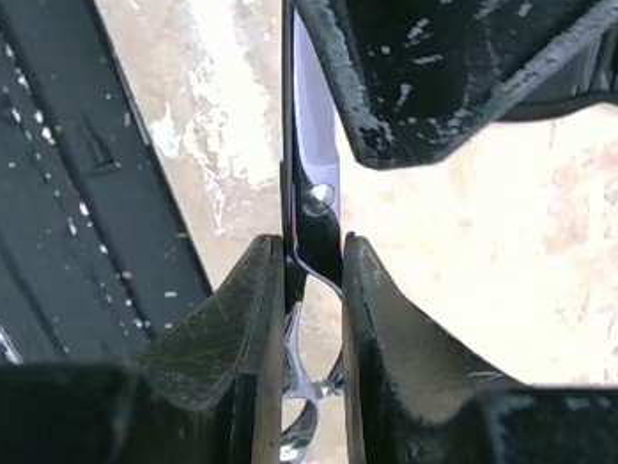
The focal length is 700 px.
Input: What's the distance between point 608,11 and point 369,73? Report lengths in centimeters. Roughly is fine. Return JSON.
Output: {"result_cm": 3}
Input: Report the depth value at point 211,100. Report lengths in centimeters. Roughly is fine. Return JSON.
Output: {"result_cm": 34}
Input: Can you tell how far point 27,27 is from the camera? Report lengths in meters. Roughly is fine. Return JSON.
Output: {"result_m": 0.30}
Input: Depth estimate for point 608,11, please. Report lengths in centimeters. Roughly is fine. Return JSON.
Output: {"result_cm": 7}
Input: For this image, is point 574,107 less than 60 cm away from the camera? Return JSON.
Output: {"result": true}
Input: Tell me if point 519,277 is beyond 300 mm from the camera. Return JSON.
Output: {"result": true}
